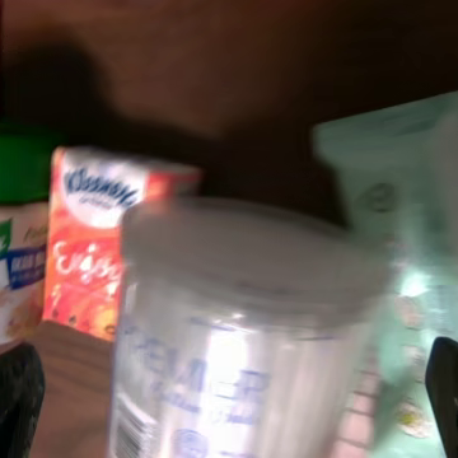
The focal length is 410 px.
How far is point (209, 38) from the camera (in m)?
0.157
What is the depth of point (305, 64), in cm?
14.7
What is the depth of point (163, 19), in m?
0.161
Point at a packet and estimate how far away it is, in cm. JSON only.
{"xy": [102, 182], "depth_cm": 15.1}
